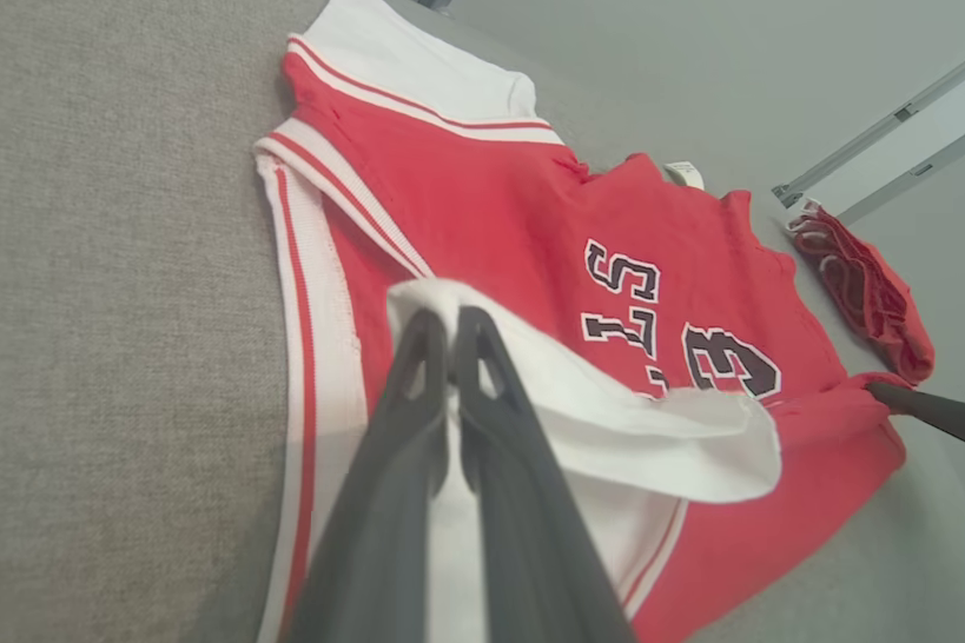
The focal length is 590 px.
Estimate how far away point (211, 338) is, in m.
0.158
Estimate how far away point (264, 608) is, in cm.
13.2
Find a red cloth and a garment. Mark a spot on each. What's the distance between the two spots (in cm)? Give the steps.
Red cloth: pixel (872, 296), depth: about 48.5 cm
Garment: pixel (428, 184), depth: about 23.8 cm
Difference in the image plane: about 36.9 cm
Depth difference = 48.5 - 23.8 = 24.7 cm
Distance = sqrt(difference in the image plane^2 + depth difference^2) = sqrt(36.9^2 + 24.7^2) = 44.4 cm
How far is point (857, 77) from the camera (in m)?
0.992
